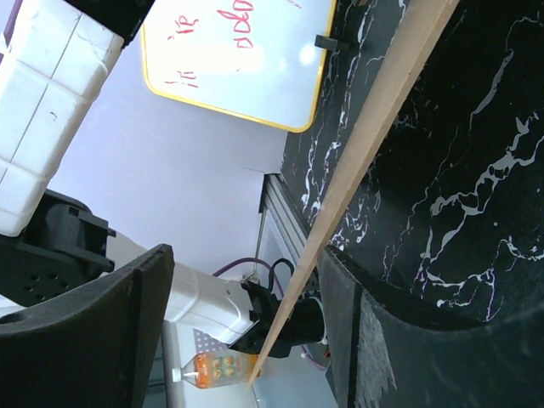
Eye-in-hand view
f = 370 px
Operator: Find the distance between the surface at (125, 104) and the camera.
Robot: Approx. 58.3 centimetres
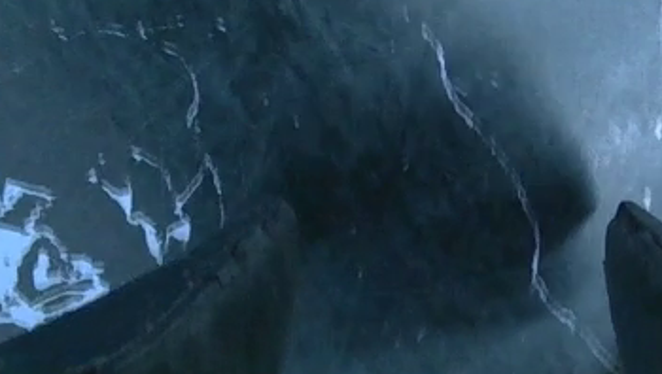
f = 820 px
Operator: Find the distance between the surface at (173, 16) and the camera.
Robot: Approx. 14.3 centimetres
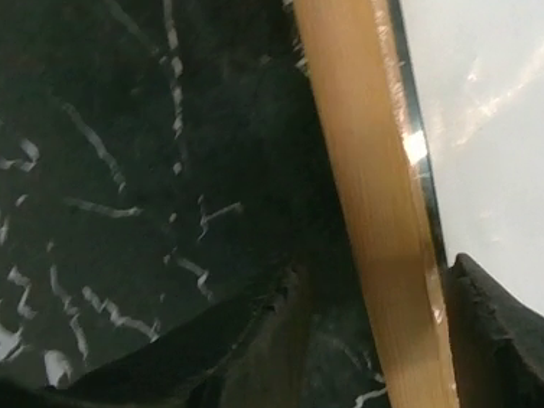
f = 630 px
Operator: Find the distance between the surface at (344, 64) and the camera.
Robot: Approx. 13.3 centimetres
